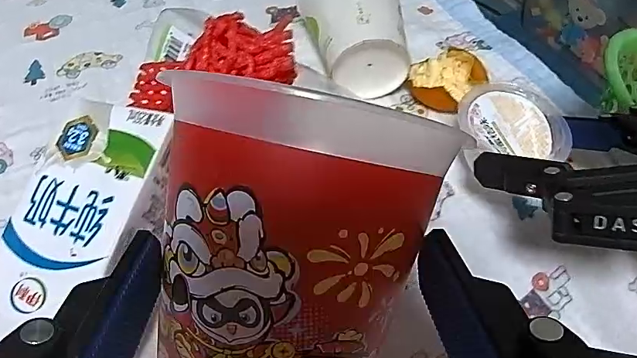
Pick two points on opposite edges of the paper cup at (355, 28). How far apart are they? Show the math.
True size ≈ 5.9 cm
Endpoints: (313, 36), (402, 21)
Size in pixels = √((402 − 313)² + (36 − 21)²) = 90 px
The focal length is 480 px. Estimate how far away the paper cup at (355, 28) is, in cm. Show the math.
Depth = focal length × true size / size in pixels = 480 × 5.9 / 90 = 31.5 cm
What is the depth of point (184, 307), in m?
0.097
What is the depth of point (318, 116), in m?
0.086
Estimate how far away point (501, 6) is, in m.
0.993
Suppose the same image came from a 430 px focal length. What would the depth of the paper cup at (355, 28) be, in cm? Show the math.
Depth = focal length × true size / size in pixels = 430 × 5.9 / 90 = 28.2 cm
